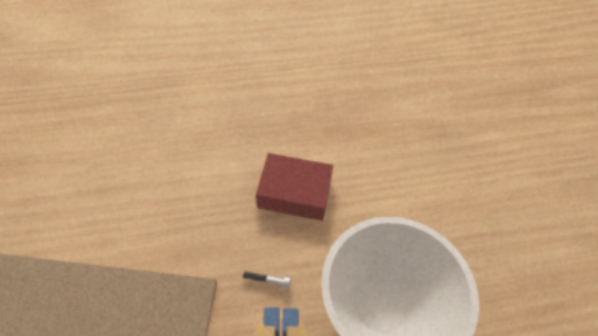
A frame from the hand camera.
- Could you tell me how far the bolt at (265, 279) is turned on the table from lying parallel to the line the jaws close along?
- About 10°.
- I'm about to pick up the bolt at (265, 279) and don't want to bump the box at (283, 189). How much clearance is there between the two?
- About 5.0 centimeters.
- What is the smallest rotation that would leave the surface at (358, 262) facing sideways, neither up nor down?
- About 31°.
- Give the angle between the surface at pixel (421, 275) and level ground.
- About 60°.
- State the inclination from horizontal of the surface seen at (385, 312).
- About 0°.
